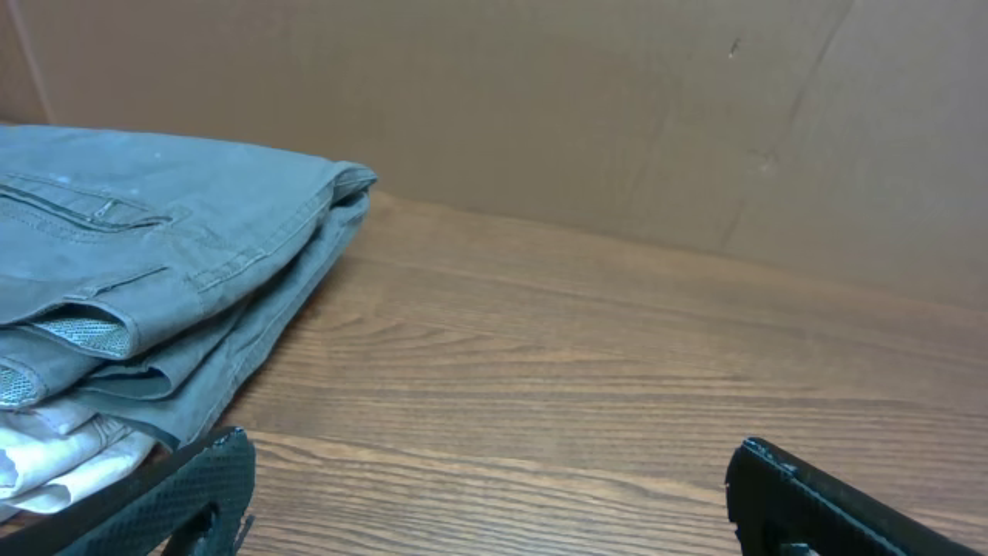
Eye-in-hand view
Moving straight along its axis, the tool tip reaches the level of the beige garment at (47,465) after 89 mm.
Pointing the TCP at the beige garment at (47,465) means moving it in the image down.
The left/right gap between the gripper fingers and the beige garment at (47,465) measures 197 mm left.
